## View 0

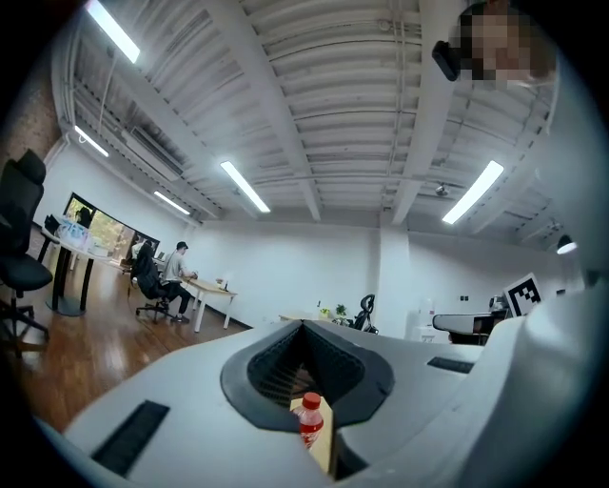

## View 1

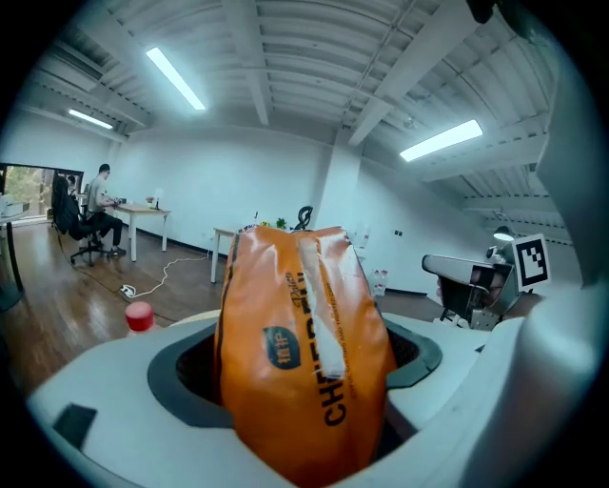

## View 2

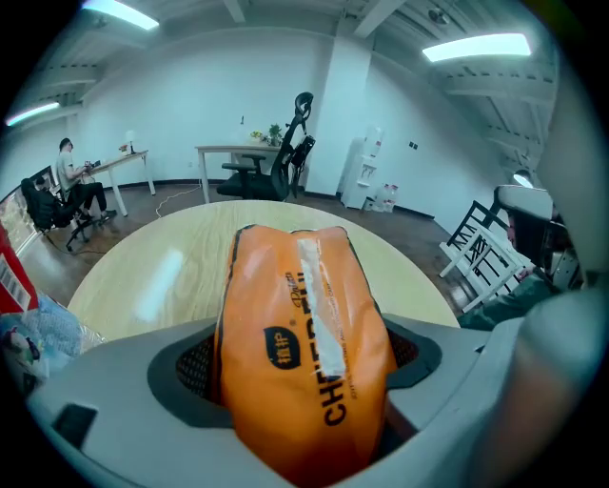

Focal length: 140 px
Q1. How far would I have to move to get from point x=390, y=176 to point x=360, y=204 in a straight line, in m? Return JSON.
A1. {"result_m": 0.8}

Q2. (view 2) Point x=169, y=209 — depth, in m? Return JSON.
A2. {"result_m": 1.5}

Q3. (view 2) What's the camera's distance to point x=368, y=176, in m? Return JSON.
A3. {"result_m": 1.8}

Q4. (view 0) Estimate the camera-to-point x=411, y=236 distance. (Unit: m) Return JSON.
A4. {"result_m": 2.3}

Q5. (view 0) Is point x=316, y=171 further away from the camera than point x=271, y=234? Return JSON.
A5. {"result": false}

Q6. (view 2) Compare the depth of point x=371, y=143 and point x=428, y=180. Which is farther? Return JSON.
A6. {"result": "point x=428, y=180"}

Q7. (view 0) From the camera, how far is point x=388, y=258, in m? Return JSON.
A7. {"result_m": 2.3}

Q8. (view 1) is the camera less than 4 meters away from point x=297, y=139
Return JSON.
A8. {"result": true}

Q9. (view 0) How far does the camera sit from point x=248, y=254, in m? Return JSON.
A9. {"result_m": 3.4}

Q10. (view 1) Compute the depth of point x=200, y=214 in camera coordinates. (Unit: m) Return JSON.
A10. {"result_m": 2.4}

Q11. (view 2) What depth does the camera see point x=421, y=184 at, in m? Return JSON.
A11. {"result_m": 2.2}

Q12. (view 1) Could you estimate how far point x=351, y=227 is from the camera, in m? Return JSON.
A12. {"result_m": 2.4}

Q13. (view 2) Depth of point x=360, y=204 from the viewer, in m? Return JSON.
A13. {"result_m": 2.1}

